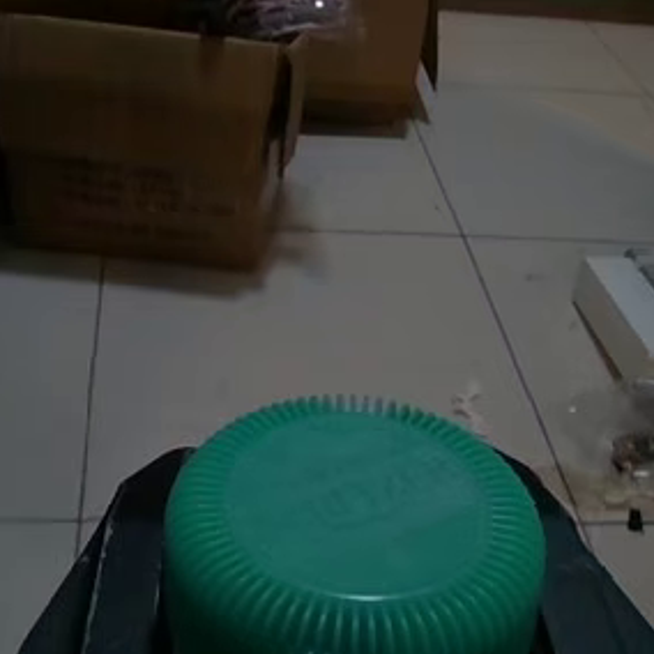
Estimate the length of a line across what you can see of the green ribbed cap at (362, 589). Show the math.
Physical size ≈ 2.6 cm
Endpoints: (164, 589), (540, 589)
Apparent size = 540 − 164 = 376 px
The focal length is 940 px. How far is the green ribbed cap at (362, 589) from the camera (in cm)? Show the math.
Depth = focal length × physical size ÷ apparent size = 940 × 2.6 ÷ 376 = 6.5 cm
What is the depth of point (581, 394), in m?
1.16
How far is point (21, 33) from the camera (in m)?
1.08
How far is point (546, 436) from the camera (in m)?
1.10
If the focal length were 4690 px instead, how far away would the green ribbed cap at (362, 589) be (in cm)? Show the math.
Depth = focal length × physical size ÷ apparent size = 4690 × 2.6 ÷ 376 = 32.4 cm
